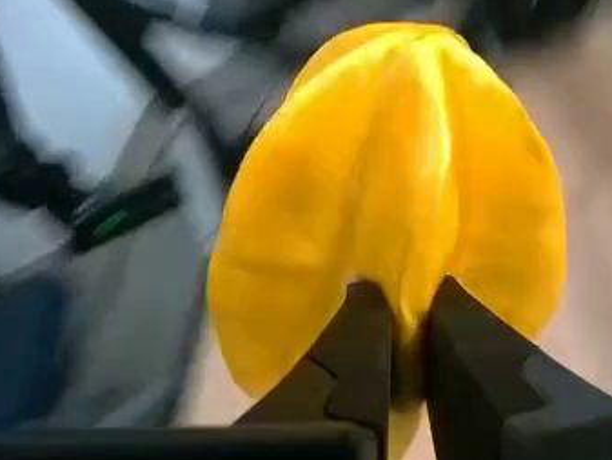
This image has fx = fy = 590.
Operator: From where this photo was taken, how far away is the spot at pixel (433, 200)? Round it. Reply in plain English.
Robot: 10 centimetres from the camera.
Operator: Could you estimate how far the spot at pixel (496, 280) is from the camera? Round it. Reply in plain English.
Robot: It's roughly 12 centimetres from the lens.
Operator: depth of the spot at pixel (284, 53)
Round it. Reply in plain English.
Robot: Somewhere near 60 centimetres.
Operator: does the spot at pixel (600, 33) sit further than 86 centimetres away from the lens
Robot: no
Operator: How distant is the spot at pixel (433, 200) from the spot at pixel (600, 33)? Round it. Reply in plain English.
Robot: Just about 50 centimetres.
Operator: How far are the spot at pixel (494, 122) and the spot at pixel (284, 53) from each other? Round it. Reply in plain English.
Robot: That's roughly 52 centimetres.
